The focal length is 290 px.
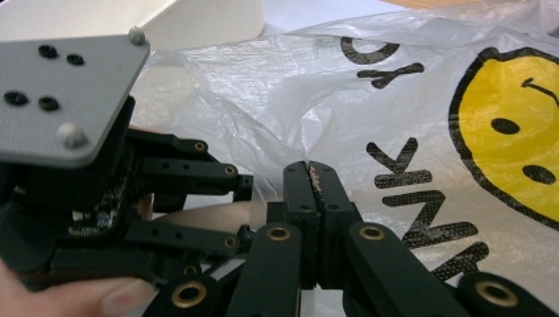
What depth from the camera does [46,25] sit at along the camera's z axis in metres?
0.33

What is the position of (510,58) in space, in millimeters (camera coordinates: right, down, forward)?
(201, -87, 247)

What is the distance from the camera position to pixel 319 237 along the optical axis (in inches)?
3.90

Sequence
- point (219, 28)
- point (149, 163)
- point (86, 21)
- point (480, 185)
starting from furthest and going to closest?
point (86, 21), point (219, 28), point (480, 185), point (149, 163)

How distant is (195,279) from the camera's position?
0.07 m

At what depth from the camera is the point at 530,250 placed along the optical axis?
175mm

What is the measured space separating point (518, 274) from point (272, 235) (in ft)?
0.57

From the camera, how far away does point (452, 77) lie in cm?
24.9

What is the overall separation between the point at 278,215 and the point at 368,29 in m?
0.25

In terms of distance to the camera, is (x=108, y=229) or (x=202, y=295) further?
(x=108, y=229)

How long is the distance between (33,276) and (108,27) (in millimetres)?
391

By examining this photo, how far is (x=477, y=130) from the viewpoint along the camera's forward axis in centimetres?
22.1

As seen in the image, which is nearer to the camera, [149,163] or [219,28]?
[149,163]

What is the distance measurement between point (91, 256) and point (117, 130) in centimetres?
4.0

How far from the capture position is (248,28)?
0.31 meters

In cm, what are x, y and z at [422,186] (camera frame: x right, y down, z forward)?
(10.3, 2.0, 20.6)

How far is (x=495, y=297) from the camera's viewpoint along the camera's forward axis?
0.216 feet

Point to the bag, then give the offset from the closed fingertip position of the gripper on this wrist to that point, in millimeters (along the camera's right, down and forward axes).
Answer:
(409, 99), offset (102, -56, 131)
